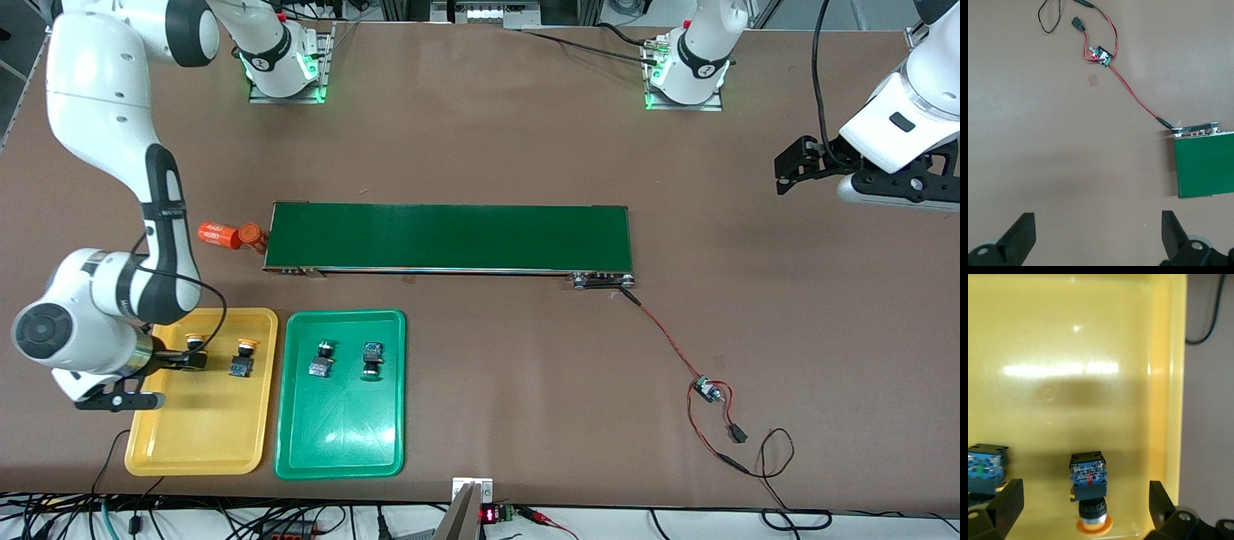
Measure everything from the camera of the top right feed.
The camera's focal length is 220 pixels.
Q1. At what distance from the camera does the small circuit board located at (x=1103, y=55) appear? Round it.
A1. 0.57 m

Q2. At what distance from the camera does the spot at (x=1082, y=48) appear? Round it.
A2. 0.58 m

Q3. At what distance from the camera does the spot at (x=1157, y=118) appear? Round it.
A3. 0.57 m

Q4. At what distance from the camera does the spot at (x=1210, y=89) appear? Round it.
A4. 0.55 m

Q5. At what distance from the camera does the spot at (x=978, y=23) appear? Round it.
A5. 0.60 m

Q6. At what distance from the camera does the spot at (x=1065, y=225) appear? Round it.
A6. 0.64 m

